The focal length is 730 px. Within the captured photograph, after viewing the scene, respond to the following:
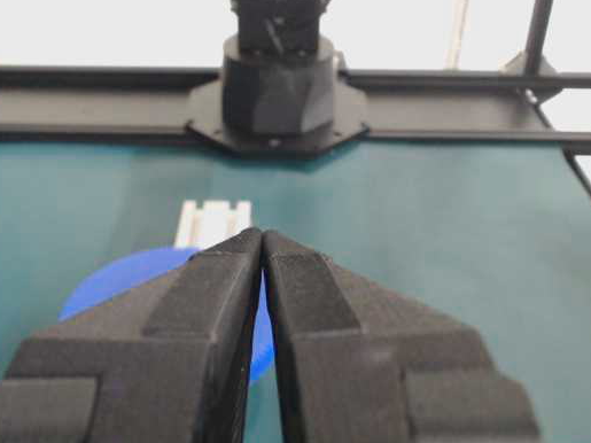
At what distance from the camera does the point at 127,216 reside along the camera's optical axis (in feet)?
2.27

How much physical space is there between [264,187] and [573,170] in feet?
1.10

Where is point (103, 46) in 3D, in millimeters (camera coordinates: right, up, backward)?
(-339, 310, -1281)

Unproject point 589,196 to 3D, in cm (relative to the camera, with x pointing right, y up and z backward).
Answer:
(29.7, 2.5, -74.2)

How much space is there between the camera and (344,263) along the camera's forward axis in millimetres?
636

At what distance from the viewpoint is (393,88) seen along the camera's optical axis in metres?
0.97

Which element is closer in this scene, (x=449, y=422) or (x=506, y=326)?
(x=449, y=422)

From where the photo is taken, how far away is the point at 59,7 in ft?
4.04

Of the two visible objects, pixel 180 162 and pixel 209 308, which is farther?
pixel 180 162

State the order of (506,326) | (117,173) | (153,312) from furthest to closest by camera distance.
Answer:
(117,173) > (506,326) > (153,312)

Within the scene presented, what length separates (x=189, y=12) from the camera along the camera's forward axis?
126.2 centimetres

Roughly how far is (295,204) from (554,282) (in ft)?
0.82

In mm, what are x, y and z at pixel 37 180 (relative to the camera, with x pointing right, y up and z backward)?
(-266, 42, -747)

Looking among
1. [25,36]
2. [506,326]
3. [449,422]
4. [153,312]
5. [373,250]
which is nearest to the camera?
[449,422]

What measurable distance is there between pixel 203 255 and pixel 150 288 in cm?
2.0

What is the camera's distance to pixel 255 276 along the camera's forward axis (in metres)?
0.16

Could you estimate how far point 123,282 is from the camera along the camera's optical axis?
533 mm

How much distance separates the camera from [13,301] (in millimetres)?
580

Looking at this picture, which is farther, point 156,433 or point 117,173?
point 117,173

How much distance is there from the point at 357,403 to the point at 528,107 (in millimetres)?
900

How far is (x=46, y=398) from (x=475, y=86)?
0.95 metres

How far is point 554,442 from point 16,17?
1.11 metres

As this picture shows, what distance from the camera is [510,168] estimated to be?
79.1 cm
